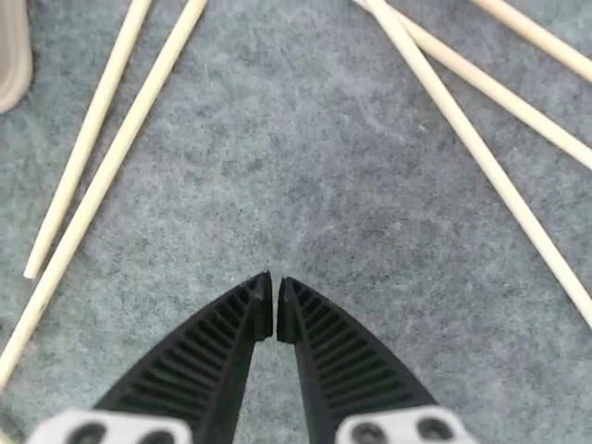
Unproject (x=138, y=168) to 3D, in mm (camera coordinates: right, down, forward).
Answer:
(-57, -18, 157)

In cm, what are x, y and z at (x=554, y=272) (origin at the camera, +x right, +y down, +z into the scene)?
(9.6, 2.0, 15.5)

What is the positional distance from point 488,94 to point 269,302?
11.1 cm

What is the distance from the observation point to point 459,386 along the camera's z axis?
0.515 feet

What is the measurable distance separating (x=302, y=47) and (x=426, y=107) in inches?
2.01

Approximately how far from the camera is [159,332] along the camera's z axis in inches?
6.17

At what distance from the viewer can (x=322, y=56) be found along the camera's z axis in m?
0.156

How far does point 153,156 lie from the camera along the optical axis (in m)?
0.157

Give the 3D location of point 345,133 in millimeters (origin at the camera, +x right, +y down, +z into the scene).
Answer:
(20, -31, 156)

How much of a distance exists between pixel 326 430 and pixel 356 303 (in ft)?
0.266

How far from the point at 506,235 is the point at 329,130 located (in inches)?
3.01

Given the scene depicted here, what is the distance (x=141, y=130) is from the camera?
157 millimetres

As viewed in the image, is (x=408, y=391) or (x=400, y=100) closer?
(x=408, y=391)

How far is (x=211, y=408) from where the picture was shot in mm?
81

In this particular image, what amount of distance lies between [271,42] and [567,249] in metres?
0.134

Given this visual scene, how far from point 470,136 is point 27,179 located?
0.163m

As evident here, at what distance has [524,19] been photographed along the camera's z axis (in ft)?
0.506

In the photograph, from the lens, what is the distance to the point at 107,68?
153 millimetres

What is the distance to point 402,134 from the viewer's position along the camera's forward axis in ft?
0.513

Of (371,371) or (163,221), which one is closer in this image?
(371,371)

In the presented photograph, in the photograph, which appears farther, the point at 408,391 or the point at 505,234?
the point at 505,234
